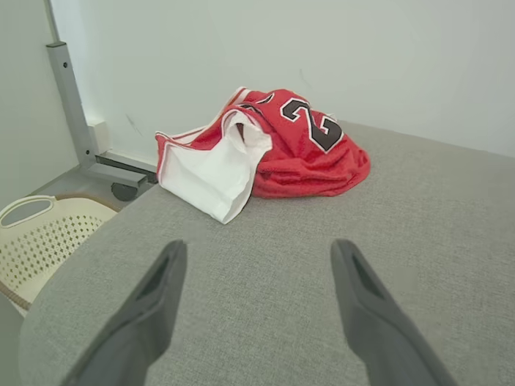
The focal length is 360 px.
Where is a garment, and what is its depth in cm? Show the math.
Position in the image: (274, 150)
Endpoints: (157, 175), (340, 128)
Apparent size = sqrt((340 - 157)**2 + (175 - 128)**2) = 189 px
Physical size ~ 21.3 cm
Distance = focal length * physical size / apparent size = 360 * 21.3 / 189 = 40.6 cm
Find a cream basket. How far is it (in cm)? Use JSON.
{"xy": [20, 250], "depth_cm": 70.3}
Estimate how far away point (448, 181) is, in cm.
39.0
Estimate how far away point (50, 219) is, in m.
0.739
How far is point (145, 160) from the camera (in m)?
1.002
